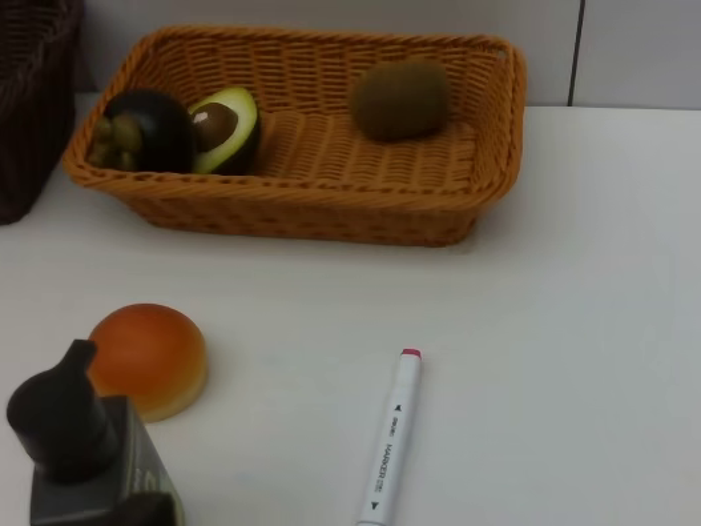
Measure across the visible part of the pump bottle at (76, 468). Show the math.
Actual size: about 5.4 cm
Edge pixels: (30, 491), (148, 435)
Apparent size = sqrt((148 - 30)^2 + (491 - 435)^2) = 131 px
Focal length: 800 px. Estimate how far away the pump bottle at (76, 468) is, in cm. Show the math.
Distance from the camera = focal length * actual size / apparent size = 800 * 5.4 / 131 = 33.0 cm
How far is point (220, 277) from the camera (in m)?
0.54
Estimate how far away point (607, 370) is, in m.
0.48
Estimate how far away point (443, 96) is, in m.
0.61
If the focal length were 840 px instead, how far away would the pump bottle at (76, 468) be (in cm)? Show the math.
Distance from the camera = focal length * actual size / apparent size = 840 * 5.4 / 131 = 34.6 cm
